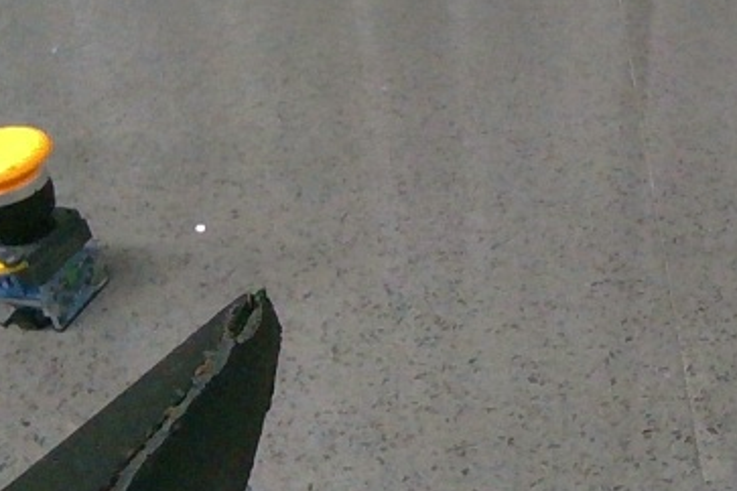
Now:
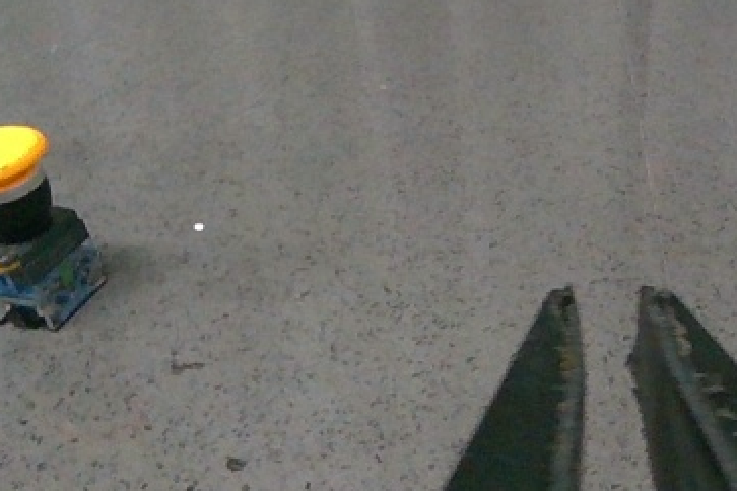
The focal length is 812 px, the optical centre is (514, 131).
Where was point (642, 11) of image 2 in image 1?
[643, 12]
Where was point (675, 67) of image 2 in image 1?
[676, 69]
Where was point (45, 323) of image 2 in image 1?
[51, 324]
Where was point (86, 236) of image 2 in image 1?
[89, 237]
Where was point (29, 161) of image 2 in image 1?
[34, 162]
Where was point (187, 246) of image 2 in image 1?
[189, 247]
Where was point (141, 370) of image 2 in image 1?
[142, 371]
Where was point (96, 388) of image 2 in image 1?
[98, 389]
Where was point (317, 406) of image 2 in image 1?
[319, 408]
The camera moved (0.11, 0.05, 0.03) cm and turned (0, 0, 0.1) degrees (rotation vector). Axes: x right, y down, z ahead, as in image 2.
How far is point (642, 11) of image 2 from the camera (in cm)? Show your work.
Match in image 1: (643, 12)
Lens distortion: small
Corrected for the turn = (643, 12) rotated by (0, 0, -0.1) degrees = (643, 12)
Disparity in x = 643 - 642 = 1 px, too small to triangulate
Estimated depth ≈ 63.2 cm
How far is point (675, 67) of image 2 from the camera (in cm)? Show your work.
Match in image 1: (676, 69)
Lens distortion: small
Corrected for the turn = (676, 69) rotated by (0, 0, -0.1) degrees = (676, 69)
Disparity in y = 69 - 67 = 2 px, too small to triangulate
Estimated depth ≈ 54.3 cm
